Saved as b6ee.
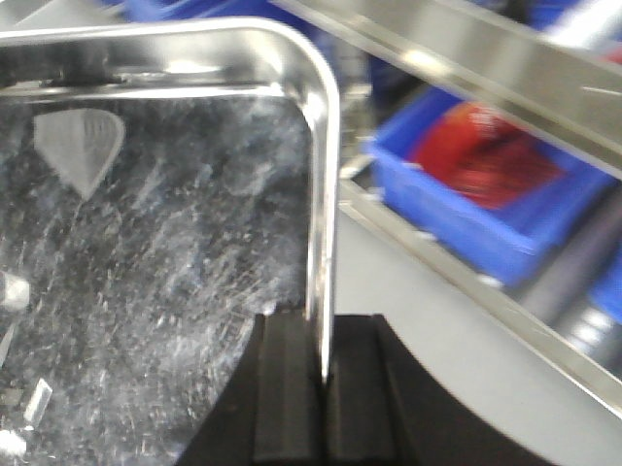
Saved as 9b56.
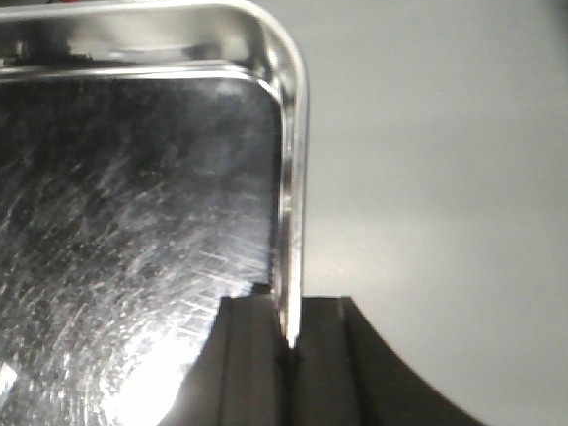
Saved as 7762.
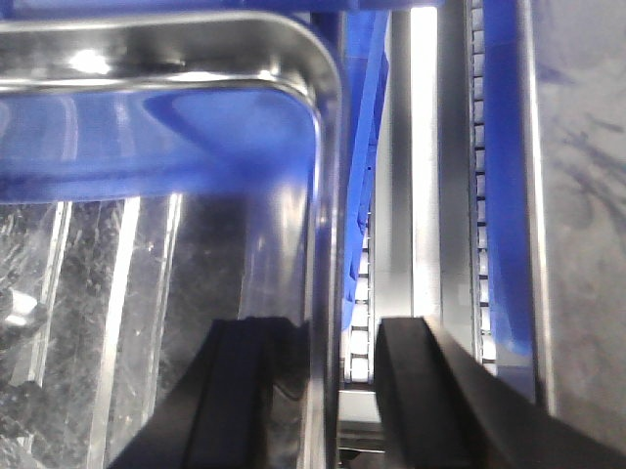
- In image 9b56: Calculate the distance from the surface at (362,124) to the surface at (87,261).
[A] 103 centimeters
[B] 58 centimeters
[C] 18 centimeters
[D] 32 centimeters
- [A] 103 centimeters
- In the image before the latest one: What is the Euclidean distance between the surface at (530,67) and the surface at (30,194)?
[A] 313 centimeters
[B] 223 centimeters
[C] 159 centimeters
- [C] 159 centimeters
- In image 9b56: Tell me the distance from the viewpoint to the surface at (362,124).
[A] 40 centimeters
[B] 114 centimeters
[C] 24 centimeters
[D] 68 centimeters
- [B] 114 centimeters
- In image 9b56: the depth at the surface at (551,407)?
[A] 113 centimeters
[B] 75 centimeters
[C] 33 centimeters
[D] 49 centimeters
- [A] 113 centimeters
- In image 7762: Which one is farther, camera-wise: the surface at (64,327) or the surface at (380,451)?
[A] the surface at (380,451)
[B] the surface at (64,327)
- [A] the surface at (380,451)
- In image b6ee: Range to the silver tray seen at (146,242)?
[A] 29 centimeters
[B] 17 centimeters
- [B] 17 centimeters
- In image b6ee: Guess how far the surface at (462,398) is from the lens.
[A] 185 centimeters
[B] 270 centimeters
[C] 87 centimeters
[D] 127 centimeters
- [C] 87 centimeters
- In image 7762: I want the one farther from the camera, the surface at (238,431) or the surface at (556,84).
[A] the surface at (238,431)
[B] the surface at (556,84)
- [B] the surface at (556,84)
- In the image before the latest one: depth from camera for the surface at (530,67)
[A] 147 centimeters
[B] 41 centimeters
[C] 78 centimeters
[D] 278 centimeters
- [A] 147 centimeters
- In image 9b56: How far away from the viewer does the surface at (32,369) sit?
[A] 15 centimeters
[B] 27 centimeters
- [A] 15 centimeters
